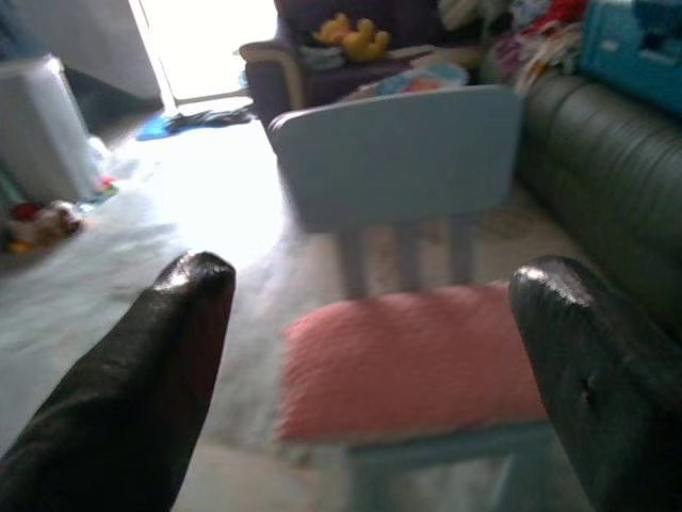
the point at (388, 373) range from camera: 23.8 inches.
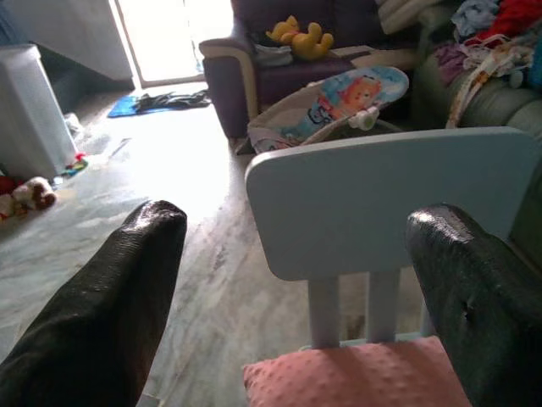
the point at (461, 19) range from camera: 53.5 inches.
